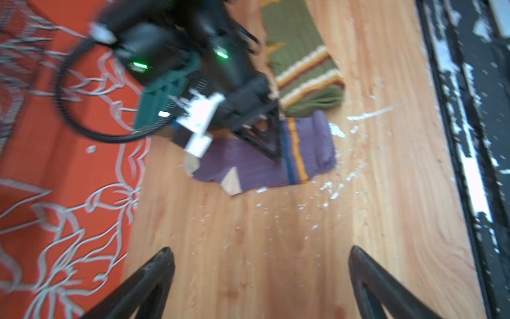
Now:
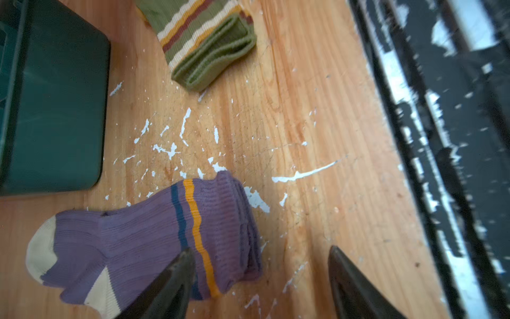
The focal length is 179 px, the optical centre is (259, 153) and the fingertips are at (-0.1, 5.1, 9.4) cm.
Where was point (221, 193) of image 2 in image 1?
[314, 124]
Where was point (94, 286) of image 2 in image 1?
[227, 175]
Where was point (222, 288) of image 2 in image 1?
[309, 174]
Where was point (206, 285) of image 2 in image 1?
[298, 174]
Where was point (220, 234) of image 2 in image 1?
[311, 146]
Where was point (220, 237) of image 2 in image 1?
[311, 148]
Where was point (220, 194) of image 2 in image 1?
[313, 124]
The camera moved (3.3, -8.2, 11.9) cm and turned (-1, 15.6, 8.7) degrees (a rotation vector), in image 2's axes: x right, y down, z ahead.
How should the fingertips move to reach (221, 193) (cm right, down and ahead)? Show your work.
Same point in image 1: (314, 124)
Lens distortion: small
Without the rotation = (314, 124) rotated by (1, -15.6, -8.7) degrees = (259, 118)
Parallax in y = 118 - 193 = -75 px
Pixels from centre = 118 - 153 = -35 px
Depth = (focal length * move down - pixels from centre * move ahead) / parallax = (179 * (-8.2) - (-35) * 11.9) / (-75) = (-1467.8 - (-416.5)) / (-75) = -1051.3 / (-75) = 14.0 cm
Right of the camera ≈ -2.9 cm
Down from the camera ≈ 2.9 cm
Offset = (right, down, depth) - fingertips = (-2.9, 2.9, 14.0) - (-0.1, 5.1, 9.4) = (-2.8, -2.2, 4.6) cm
Between the fingers? no
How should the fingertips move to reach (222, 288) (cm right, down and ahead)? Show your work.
Same point in image 1: (309, 174)
Lens distortion: small
Without the rotation = (309, 174) rotated by (1, -15.6, -8.7) degrees = (261, 166)
Parallax in y = 166 - 288 = -122 px
Pixels from centre = 166 - 153 = 13 px
Depth = (focal length * move down - pixels from centre * move ahead) / parallax = (179 * (-8.2) - 13 * 11.9) / (-122) = (-1467.8 - 154.7) / (-122) = -1622.5 / (-122) = 13.3 cm
Right of the camera ≈ -2.7 cm
Down from the camera ≈ 9.4 cm
Offset = (right, down, depth) - fingertips = (-2.7, 9.4, 13.3) - (-0.1, 5.1, 9.4) = (-2.6, 4.3, 3.9) cm
Between the fingers? no
